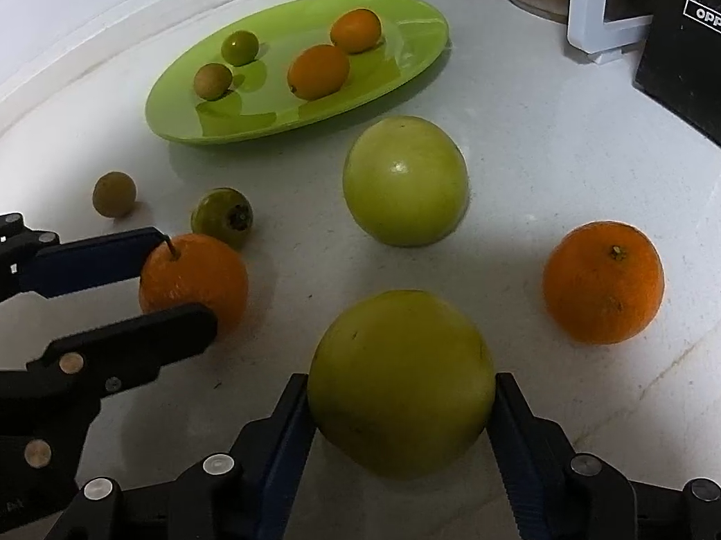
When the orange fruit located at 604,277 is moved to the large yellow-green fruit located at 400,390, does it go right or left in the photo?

left

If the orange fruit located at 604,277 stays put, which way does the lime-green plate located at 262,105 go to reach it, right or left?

right

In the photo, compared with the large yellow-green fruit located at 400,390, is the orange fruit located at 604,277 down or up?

up

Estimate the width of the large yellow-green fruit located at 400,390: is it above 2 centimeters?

yes

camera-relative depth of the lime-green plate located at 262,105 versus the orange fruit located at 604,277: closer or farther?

farther

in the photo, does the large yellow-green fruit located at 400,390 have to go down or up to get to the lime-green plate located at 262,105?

up

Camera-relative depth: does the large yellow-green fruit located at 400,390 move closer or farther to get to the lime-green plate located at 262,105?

farther

